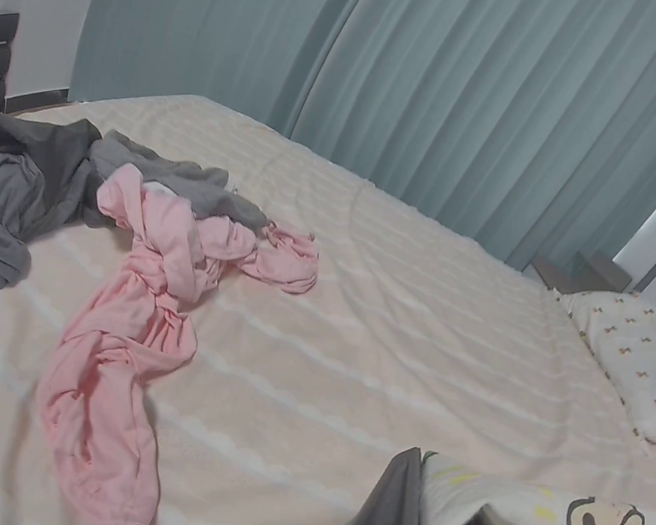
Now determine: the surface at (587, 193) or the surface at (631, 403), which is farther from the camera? surface at (587, 193)
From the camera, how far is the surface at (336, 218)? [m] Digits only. 0.713
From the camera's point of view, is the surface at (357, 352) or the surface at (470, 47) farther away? surface at (470, 47)
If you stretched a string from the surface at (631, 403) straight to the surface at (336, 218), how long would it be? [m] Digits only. 0.874
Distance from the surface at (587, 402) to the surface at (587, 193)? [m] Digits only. 1.128
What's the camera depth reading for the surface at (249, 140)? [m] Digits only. 0.931
